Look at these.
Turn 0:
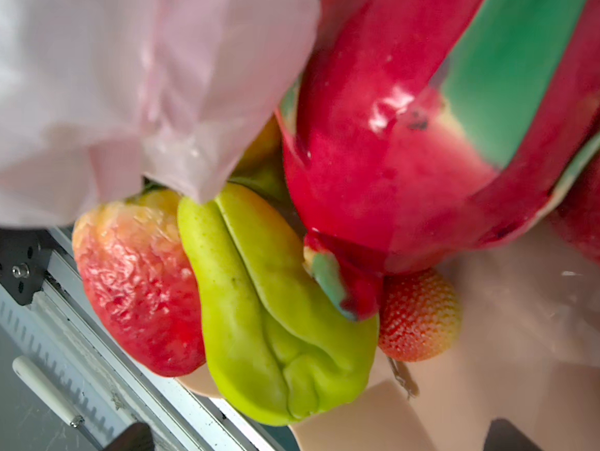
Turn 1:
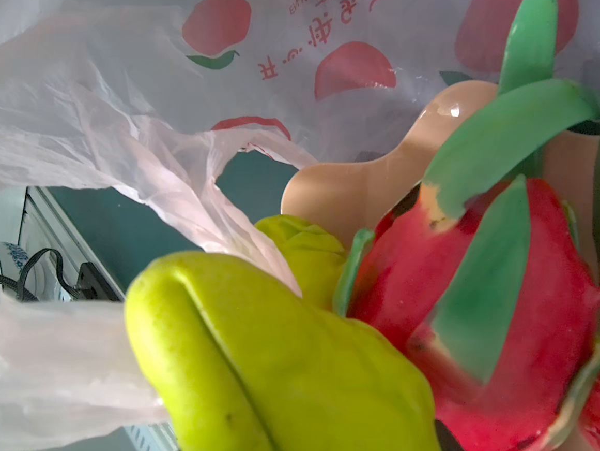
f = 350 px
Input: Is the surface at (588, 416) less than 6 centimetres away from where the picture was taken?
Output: No.
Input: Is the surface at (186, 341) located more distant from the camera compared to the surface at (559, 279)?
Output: No.
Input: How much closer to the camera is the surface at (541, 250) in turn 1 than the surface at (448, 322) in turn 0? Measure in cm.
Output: 3.2
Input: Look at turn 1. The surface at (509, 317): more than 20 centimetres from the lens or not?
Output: No.
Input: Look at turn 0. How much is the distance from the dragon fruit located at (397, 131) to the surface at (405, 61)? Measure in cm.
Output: 1.4
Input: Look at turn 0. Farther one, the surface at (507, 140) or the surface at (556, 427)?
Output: surface at (556, 427)
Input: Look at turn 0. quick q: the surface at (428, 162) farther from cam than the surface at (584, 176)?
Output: No.
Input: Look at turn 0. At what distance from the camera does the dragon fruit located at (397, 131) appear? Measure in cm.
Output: 8.1
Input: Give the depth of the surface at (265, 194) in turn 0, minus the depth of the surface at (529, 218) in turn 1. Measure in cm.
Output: 3.1
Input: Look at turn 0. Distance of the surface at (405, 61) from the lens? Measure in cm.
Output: 7.7
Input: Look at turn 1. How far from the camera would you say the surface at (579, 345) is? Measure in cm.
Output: 10.0
